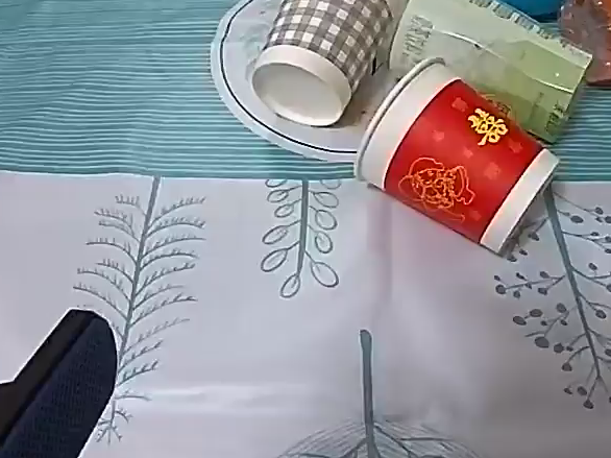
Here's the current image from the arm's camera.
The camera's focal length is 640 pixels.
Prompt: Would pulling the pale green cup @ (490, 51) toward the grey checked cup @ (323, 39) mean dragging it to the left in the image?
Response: Yes

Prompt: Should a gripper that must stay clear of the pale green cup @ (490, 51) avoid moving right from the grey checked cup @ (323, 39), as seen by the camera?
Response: Yes

